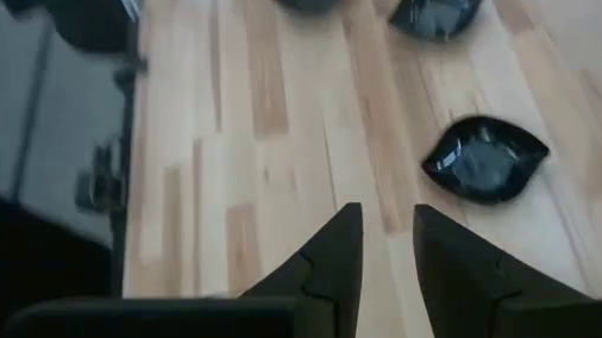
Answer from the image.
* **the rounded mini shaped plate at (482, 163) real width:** 88 mm
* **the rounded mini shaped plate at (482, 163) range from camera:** 352 mm
